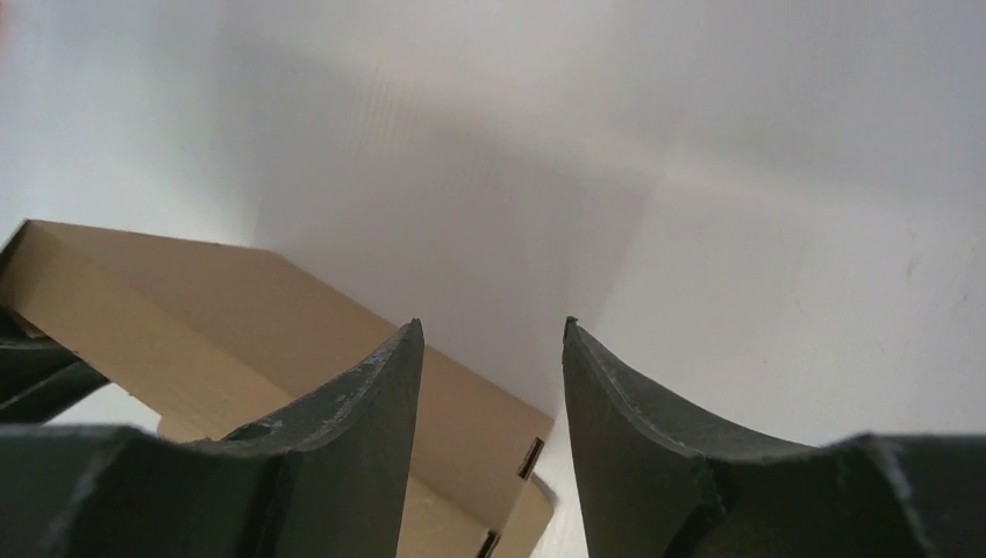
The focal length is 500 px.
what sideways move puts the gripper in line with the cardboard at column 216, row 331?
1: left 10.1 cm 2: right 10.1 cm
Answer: 1
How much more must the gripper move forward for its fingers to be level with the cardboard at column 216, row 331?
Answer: 1.9 cm
